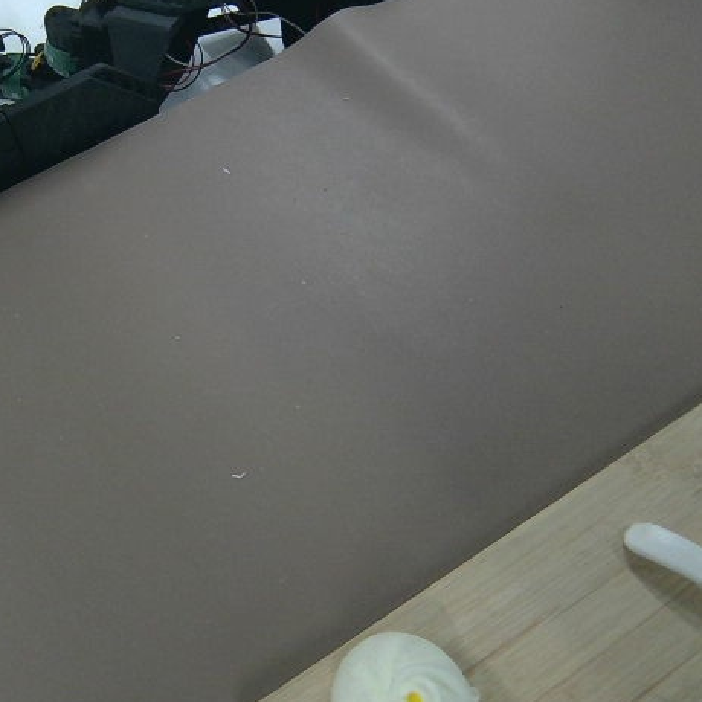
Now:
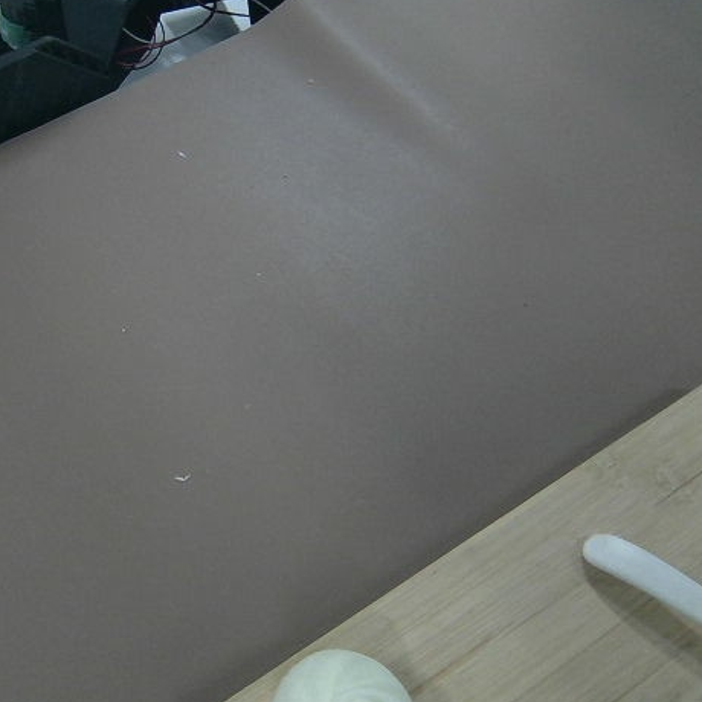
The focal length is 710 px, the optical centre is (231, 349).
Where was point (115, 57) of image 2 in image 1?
[157, 80]
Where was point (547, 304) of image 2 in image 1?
[581, 306]
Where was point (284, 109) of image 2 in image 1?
[322, 125]
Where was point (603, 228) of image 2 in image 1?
[634, 232]
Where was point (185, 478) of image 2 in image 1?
[241, 475]
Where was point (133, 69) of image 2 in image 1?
[172, 90]
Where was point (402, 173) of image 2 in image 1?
[437, 184]
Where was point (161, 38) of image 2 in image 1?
[198, 61]
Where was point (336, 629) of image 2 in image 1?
[390, 614]
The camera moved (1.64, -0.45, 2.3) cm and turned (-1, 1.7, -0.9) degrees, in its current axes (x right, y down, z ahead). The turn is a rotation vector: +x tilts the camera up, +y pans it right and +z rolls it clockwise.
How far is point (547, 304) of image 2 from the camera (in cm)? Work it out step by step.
In image 1: (581, 306)
Lens distortion: small
Without the rotation = (581, 306) rotated by (1, -1.7, 0.9) degrees = (556, 300)
Disparity in x = 556 - 547 = 9 px, too small to triangulate
Depth ≈ 41.0 cm
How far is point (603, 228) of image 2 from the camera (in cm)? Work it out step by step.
In image 1: (634, 232)
Lens distortion: small
Without the rotation = (634, 232) rotated by (1, -1.7, 0.9) degrees = (610, 227)
Disparity in x = 610 - 603 = 7 px, too small to triangulate
Depth ≈ 43.5 cm
